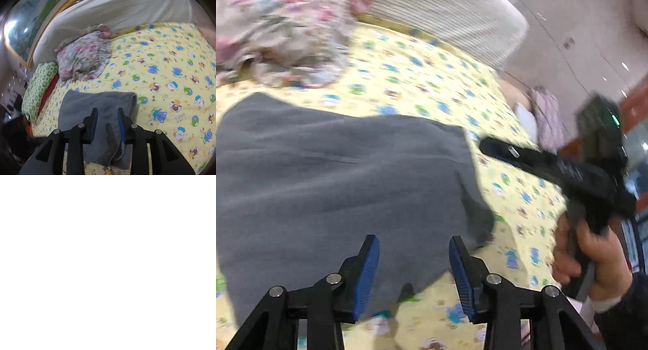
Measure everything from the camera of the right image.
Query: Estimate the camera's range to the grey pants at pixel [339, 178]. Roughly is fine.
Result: 18 cm
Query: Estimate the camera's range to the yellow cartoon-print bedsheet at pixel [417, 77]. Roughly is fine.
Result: 42 cm
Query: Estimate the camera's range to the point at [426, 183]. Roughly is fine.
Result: 23 cm
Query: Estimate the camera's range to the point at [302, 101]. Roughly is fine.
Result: 25 cm
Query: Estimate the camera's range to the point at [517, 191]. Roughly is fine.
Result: 40 cm
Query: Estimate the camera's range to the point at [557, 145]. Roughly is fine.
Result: 138 cm
